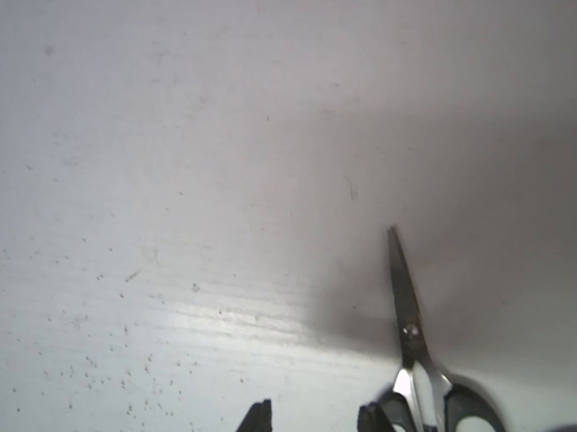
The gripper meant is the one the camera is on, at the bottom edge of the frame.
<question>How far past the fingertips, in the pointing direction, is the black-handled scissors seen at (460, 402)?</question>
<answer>1.8 centimeters</answer>
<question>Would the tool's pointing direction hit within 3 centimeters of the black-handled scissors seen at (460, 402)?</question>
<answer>no</answer>
